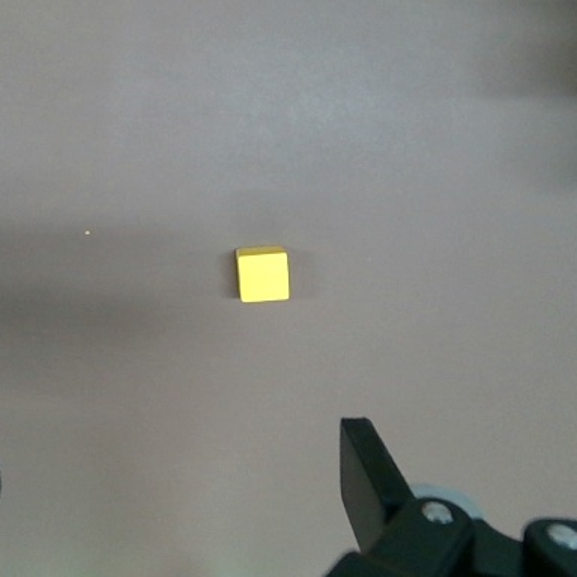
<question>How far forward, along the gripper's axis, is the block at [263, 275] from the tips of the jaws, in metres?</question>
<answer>0.428</answer>
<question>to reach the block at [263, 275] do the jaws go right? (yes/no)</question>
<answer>Yes.</answer>
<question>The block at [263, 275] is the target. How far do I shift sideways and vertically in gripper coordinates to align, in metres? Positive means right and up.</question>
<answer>0.072, -0.048</answer>
